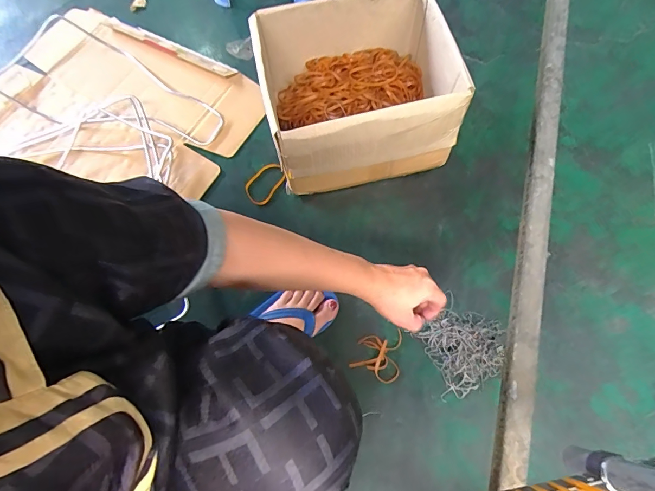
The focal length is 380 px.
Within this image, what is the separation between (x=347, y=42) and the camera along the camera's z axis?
76.4cm

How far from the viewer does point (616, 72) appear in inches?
33.62

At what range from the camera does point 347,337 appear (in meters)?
0.649

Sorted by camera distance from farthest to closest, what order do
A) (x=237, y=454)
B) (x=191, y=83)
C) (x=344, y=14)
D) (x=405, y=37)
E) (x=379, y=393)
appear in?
(x=191, y=83)
(x=405, y=37)
(x=344, y=14)
(x=379, y=393)
(x=237, y=454)

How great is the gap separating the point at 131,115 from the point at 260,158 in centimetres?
29.5

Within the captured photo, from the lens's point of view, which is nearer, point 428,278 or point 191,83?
point 428,278

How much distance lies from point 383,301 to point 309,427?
24.5cm

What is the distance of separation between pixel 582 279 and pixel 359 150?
0.455 meters

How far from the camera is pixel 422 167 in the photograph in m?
0.736

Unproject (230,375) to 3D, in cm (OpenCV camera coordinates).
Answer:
(-6.4, 8.5, 25.1)

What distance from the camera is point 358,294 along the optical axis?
456 mm

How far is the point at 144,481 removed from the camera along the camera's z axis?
0.711ft

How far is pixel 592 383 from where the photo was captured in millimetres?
608

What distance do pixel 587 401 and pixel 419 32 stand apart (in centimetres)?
71.9

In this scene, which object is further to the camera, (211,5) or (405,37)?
(211,5)

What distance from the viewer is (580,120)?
79.9cm

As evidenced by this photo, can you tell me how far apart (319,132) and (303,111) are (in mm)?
158

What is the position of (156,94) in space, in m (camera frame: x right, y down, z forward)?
(-0.369, -0.325, 0.823)

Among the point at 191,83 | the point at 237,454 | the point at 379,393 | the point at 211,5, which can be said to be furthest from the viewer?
the point at 211,5

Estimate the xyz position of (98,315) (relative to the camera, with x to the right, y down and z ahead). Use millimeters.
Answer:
(-116, 36, 194)

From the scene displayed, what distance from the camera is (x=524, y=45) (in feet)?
2.918

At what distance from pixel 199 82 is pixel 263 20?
257 millimetres
